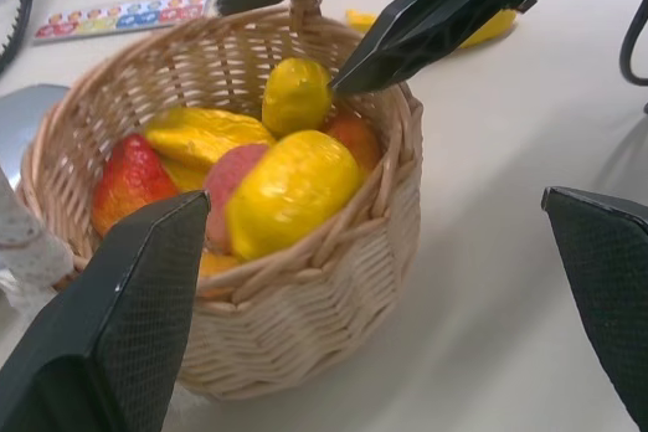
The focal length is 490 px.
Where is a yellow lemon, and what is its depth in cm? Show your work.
Location: (306, 176)
Endpoints: (230, 241), (344, 146)
Size in pixels = √((344 - 230)² + (241 - 146)²) = 148 px
Real size ≈ 6.9 cm
Distance = focal length × real size / size in pixels = 490 × 6.9 / 148 = 22.8 cm
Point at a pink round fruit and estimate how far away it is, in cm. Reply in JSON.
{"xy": [226, 174], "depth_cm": 24.7}
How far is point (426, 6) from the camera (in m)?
0.150
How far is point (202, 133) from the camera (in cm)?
28.3
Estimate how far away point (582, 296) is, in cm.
8.8
